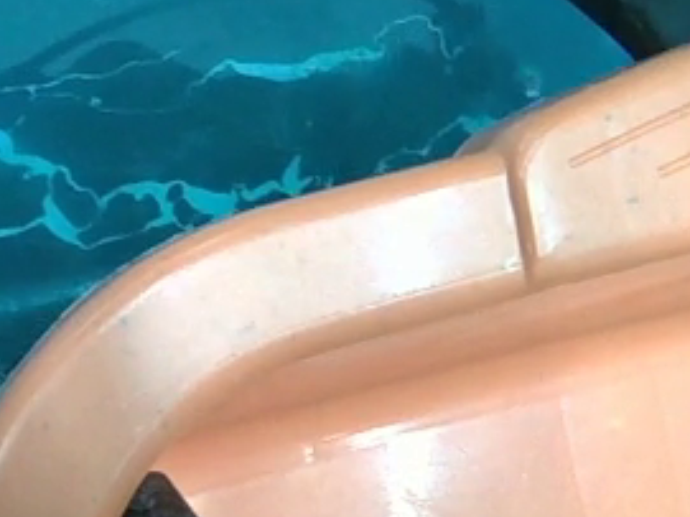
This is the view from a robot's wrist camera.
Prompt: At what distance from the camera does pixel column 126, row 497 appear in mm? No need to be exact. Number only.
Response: 116

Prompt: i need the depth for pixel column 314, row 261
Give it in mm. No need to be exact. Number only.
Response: 121

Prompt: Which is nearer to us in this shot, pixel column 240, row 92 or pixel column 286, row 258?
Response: pixel column 286, row 258

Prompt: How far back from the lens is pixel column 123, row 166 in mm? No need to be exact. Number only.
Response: 331

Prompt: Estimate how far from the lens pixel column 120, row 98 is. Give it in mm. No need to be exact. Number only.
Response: 338

